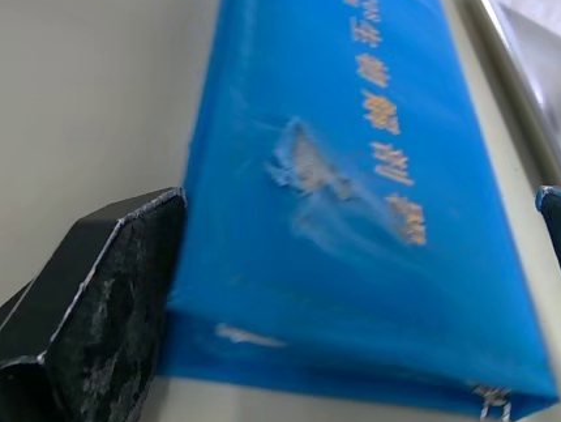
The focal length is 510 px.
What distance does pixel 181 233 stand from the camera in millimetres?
96

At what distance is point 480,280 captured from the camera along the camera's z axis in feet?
0.357

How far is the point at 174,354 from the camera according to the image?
0.090m

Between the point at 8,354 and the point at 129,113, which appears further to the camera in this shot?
the point at 129,113

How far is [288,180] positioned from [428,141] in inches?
1.92

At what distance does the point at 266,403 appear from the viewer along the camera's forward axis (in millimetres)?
97

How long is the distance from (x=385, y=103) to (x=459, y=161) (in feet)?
0.083

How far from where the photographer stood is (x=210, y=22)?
0.483ft

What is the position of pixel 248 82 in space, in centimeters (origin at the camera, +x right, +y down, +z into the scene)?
(-0.7, -2.8, 11.2)

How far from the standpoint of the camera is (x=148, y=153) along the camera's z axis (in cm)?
11.3

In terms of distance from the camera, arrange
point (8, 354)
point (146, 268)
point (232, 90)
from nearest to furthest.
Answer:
point (8, 354)
point (146, 268)
point (232, 90)

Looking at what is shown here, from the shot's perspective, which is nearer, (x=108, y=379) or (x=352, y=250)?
(x=108, y=379)

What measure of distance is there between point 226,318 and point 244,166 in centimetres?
3.1

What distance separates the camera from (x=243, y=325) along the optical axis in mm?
80

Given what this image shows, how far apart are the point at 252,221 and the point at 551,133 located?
139 mm

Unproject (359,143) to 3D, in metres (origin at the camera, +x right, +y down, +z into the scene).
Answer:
(0.018, -0.016, 0.116)

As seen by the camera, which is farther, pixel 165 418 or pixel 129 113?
pixel 129 113

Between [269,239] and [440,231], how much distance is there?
1.68 inches

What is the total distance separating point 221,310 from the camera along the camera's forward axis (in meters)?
0.079

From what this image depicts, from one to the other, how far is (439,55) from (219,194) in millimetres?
105

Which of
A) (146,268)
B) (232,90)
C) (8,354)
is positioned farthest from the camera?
(232,90)

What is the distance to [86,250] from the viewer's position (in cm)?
6.9

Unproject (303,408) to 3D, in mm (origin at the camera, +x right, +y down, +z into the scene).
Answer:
(4, 37, 100)
